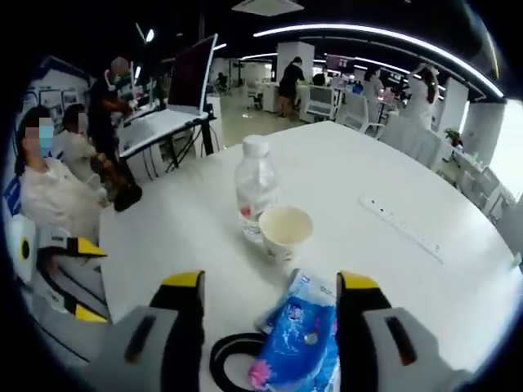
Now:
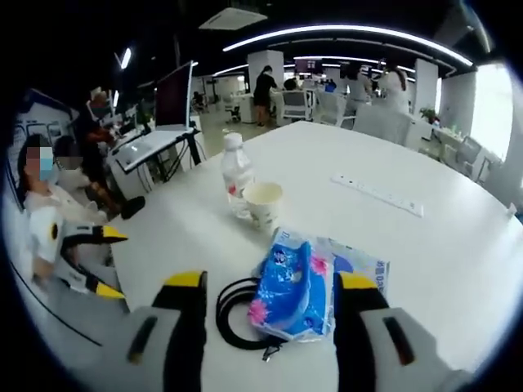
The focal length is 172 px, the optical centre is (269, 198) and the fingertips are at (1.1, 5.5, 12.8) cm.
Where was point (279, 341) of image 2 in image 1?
out of view
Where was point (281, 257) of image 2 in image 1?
[297, 313]
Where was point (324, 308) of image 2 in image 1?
[333, 368]
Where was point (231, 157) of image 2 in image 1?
[251, 166]
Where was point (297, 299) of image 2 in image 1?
[309, 366]
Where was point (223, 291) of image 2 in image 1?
[220, 342]
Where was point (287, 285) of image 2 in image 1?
[298, 346]
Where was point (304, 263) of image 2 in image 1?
[324, 328]
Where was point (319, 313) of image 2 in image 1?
[328, 374]
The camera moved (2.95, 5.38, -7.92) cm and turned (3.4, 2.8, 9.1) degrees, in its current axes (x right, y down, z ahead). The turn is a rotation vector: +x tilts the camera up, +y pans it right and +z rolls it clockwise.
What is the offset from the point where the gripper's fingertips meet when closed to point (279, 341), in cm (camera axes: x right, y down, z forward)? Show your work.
Same point in image 1: out of view, so can't triangulate
Depth ≈ 16.3 cm
Right of the camera ≈ 1.3 cm
Down from the camera ≈ 18.4 cm
Offset = (right, down, depth) - fingertips = (1.3, 18.4, 16.3) - (1.1, 5.5, 12.8) = (0.2, 12.9, 3.5) cm
Between the fingers? no
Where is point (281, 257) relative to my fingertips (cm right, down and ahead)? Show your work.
Same point in image 1: (297, 313)
Lens distortion: too large to triangulate
Depth ≈ 24.6 cm
Right of the camera ≈ 1.9 cm
Down from the camera ≈ 8.8 cm
Offset = (right, down, depth) - fingertips = (1.9, 8.8, 24.6) - (1.1, 5.5, 12.8) = (0.8, 3.3, 11.8) cm
Between the fingers? no
